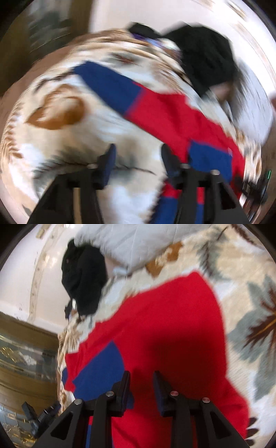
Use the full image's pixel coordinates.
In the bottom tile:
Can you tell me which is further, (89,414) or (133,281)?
(133,281)

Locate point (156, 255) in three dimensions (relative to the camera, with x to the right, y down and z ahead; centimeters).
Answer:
(4.2, -22.2, 18.6)

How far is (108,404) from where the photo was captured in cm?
7.0

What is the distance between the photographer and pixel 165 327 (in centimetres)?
12.7

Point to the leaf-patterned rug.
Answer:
[250, 296]

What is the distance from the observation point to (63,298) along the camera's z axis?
71.1 cm

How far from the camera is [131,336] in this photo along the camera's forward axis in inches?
6.24

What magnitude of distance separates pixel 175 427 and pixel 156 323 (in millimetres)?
118

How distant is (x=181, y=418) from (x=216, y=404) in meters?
0.05

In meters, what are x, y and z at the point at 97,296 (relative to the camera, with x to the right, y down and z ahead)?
(-0.169, -0.197, 0.370)

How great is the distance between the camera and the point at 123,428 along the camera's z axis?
0.422 ft

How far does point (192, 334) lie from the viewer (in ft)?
0.34

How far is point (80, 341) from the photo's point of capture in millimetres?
385

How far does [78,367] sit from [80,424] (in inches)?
10.72

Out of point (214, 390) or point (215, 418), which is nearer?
point (215, 418)

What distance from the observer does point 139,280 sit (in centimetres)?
22.1

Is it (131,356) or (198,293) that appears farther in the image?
(131,356)

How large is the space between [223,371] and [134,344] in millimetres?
119
